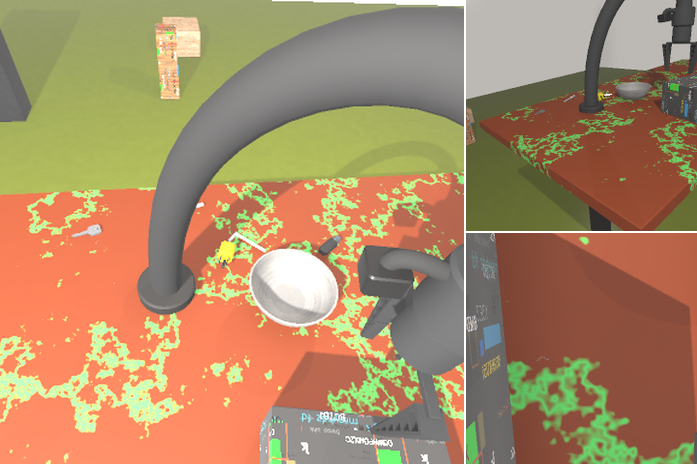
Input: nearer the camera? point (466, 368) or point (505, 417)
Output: Point (466, 368)
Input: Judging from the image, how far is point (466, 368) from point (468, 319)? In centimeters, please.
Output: Approximately 2.1 cm
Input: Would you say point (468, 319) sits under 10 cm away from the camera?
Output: No
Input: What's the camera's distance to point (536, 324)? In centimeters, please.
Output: Approximately 26.8 cm
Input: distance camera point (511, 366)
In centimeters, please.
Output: Approximately 27.1 cm
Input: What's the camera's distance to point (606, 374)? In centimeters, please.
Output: Approximately 27.1 cm
